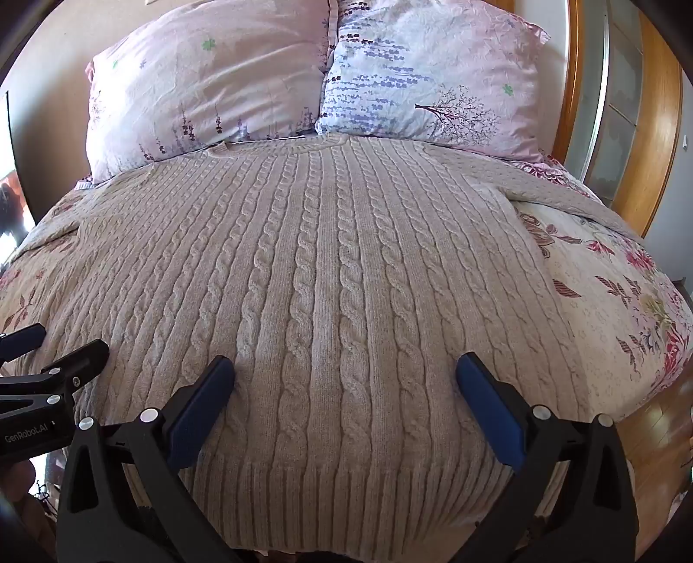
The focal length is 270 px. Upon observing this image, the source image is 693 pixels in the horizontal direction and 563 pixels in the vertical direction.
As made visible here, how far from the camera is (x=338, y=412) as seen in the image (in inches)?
3.67

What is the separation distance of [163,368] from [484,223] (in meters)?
0.236

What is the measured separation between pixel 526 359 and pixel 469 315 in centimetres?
3.9

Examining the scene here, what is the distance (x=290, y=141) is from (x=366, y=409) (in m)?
0.389

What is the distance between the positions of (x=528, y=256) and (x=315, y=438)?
0.176m

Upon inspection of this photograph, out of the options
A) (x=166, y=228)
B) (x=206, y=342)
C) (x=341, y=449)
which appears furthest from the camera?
(x=166, y=228)

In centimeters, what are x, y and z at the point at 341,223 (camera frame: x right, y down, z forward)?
(-0.3, -4.1, 18.6)

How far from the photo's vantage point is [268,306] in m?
0.130

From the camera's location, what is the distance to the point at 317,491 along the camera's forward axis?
0.073 meters

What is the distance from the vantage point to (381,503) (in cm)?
7.0

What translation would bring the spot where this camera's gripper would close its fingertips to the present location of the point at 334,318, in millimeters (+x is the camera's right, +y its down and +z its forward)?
(-7, -19, -5)

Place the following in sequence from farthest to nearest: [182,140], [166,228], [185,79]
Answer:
[182,140], [185,79], [166,228]

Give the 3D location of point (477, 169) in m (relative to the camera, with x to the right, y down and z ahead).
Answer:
(0.169, -0.144, 0.293)

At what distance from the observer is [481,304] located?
0.429 feet

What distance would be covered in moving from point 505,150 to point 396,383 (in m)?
0.439

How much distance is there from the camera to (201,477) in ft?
0.230

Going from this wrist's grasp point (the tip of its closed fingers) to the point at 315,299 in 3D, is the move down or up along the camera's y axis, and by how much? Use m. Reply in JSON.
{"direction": "up", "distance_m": 0.028}

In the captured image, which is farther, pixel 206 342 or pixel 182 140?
pixel 182 140

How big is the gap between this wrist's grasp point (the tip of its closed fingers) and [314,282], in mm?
42

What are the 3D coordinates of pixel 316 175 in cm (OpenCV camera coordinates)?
(-3.0, -10.7, 25.4)

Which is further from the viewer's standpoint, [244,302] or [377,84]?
[377,84]

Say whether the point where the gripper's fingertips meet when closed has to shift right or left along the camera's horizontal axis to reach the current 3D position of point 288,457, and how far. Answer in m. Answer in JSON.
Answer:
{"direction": "left", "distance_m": 0.022}

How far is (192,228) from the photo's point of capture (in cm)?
18.6

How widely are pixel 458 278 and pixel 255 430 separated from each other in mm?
130

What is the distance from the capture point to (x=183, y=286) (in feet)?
0.458

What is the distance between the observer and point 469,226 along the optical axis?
18.6 centimetres

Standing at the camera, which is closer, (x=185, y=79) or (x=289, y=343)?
(x=289, y=343)
